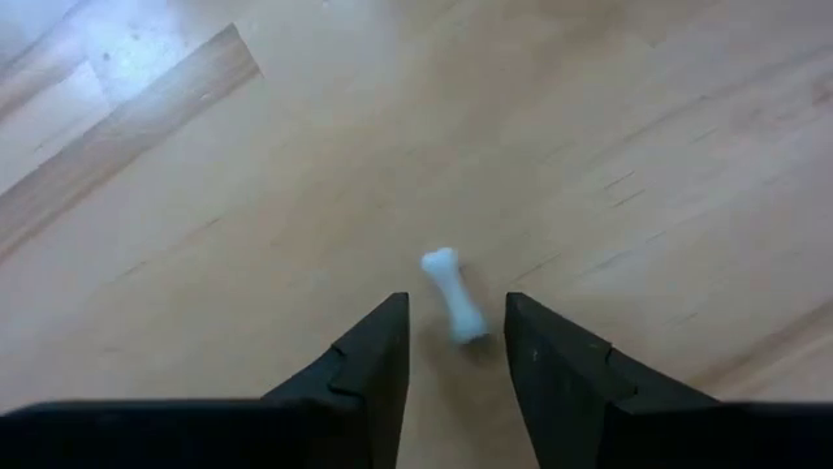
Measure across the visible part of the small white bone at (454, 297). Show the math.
Physical span ≈ 2.5 cm
Opposite edges: (435, 252), (472, 338)
Span in the image = √((472 - 435)² + (338 - 252)²) = 94 px
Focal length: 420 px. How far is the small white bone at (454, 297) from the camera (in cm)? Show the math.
Distance = focal length × physical span / span in the image = 420 × 2.5 / 94 = 11.2 cm
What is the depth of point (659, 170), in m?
0.11
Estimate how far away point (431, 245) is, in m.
0.12
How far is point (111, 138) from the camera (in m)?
0.14
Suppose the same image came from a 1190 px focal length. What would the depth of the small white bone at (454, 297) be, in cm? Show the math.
Distance = focal length × physical span / span in the image = 1190 × 2.5 / 94 = 31.6 cm
